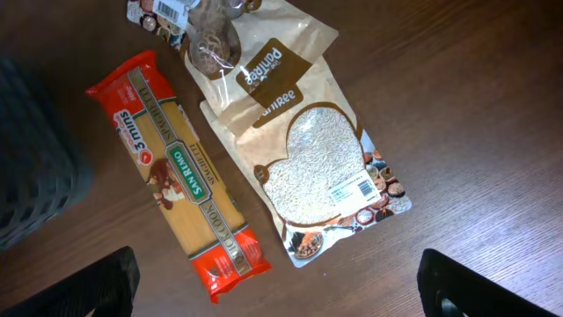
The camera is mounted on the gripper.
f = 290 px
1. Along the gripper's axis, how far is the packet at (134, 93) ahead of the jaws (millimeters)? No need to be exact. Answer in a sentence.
It's 270 mm.
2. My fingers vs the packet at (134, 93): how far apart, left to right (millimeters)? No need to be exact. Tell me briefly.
Approximately 176 mm to the left.
